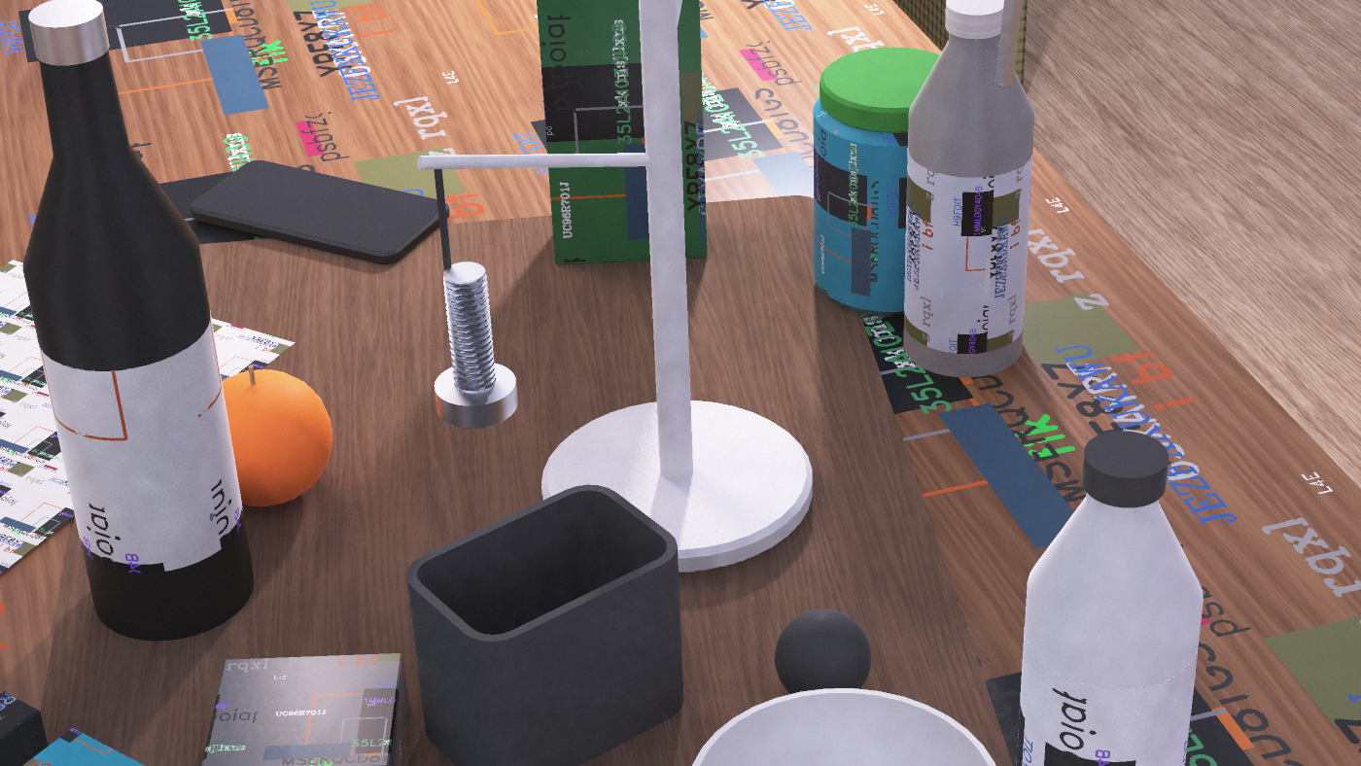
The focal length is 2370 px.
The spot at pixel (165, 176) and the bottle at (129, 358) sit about 0.50 metres from each other.
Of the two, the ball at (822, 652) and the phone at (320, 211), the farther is the phone.
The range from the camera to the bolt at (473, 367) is 1.09 metres.
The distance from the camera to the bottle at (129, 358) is 1.02 metres.
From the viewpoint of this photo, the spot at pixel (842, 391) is 1.27 metres away.
